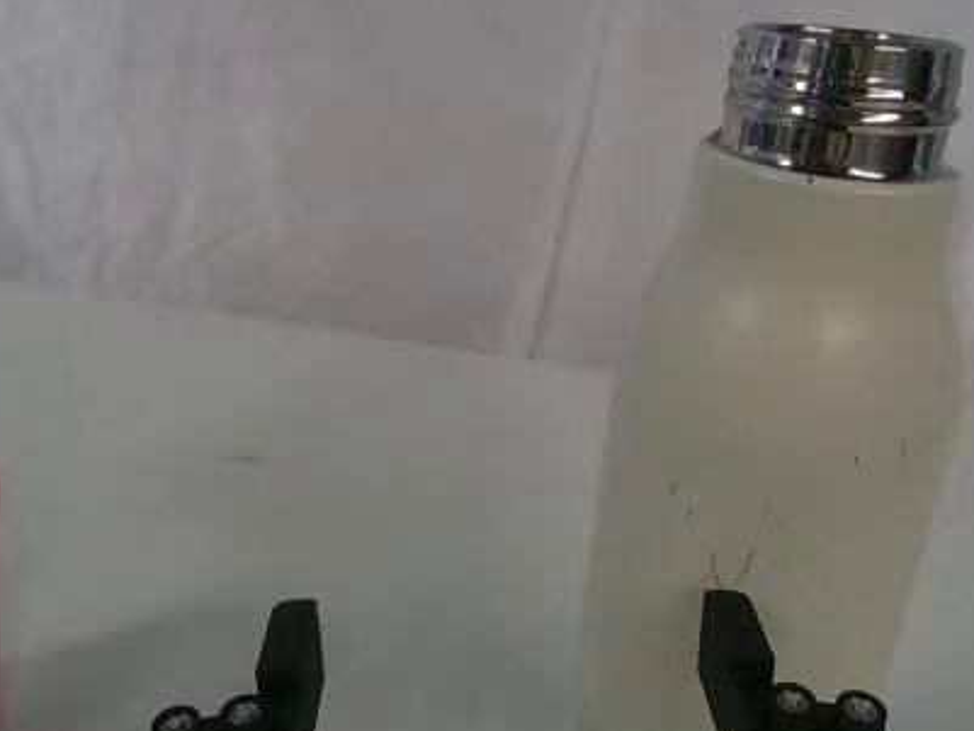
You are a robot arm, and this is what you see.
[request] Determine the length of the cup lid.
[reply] around 1.4 inches
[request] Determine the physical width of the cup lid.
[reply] Close to 0.9 inches.
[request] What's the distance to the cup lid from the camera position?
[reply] Around 6.0 inches.
